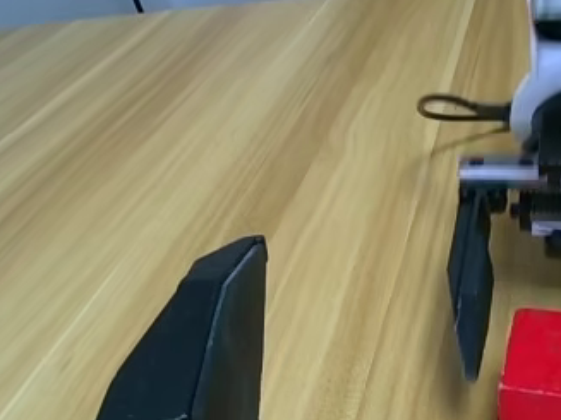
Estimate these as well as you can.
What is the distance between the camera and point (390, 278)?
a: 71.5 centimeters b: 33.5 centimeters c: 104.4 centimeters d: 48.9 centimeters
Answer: b: 33.5 centimeters
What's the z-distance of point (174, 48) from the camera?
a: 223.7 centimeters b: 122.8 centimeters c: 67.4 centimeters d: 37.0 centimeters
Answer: c: 67.4 centimeters
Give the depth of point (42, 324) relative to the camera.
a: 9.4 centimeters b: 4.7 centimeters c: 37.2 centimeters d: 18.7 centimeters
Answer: c: 37.2 centimeters
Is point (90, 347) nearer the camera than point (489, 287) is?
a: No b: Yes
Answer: a: No
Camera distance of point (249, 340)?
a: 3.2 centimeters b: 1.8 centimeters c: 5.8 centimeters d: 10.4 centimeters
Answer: d: 10.4 centimeters
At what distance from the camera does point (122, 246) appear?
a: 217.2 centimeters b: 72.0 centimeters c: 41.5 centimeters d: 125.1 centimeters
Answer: c: 41.5 centimeters
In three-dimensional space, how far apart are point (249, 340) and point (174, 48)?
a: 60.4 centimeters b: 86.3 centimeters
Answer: a: 60.4 centimeters
